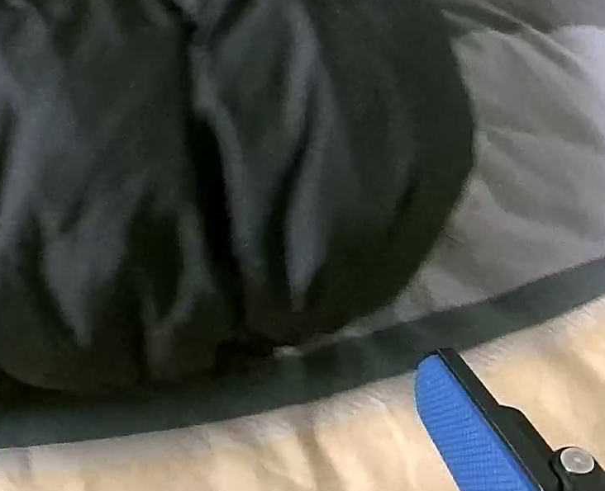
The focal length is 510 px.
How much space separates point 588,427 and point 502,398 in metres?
0.047

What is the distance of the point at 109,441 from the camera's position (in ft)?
0.611

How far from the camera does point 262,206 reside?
138mm

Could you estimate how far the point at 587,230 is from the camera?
0.773ft

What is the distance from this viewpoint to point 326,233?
0.143 meters

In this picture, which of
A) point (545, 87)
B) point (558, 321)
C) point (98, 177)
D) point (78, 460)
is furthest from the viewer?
point (545, 87)

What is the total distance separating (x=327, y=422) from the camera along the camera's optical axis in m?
0.194

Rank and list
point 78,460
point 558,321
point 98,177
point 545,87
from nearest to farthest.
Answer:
1. point 98,177
2. point 78,460
3. point 558,321
4. point 545,87

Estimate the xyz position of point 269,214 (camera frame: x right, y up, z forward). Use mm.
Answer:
(-9, 9, 139)

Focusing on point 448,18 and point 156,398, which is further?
point 448,18

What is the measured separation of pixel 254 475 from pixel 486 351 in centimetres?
10.9

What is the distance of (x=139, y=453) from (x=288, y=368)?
7.0cm

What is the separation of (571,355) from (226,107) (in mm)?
186

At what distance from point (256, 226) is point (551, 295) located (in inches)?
6.24

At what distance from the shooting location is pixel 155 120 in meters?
0.129

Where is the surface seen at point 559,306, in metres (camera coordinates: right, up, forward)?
(0.123, -0.031, 0.218)

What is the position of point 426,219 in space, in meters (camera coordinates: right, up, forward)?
(0.040, 0.008, 0.161)

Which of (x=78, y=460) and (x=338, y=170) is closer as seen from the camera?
(x=338, y=170)

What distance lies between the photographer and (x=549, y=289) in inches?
8.74

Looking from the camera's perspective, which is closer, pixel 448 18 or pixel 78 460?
pixel 78 460

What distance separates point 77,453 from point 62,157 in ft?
0.427

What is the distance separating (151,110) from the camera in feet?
0.420

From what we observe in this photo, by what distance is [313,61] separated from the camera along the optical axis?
139mm
